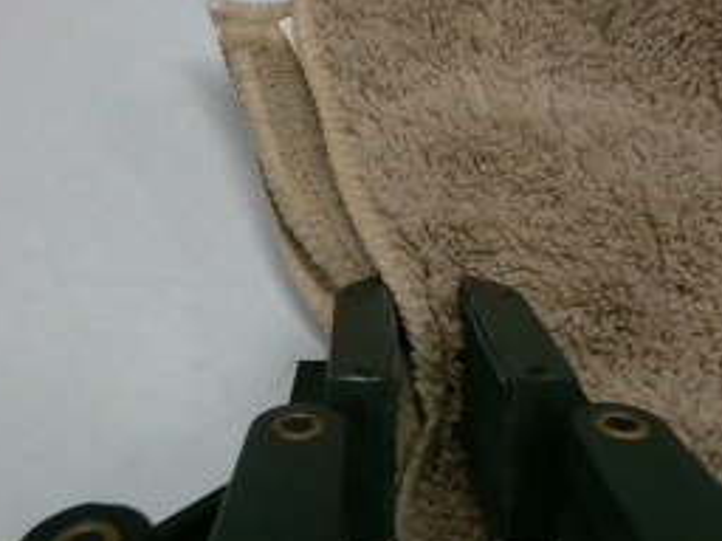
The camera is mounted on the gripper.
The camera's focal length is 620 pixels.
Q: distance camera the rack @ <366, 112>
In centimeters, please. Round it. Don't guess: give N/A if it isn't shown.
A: N/A
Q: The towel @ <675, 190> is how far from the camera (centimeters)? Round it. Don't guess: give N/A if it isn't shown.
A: 12
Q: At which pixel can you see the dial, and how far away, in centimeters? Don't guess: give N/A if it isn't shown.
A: N/A
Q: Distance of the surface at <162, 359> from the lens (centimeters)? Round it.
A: 12
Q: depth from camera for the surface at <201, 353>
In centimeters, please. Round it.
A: 12
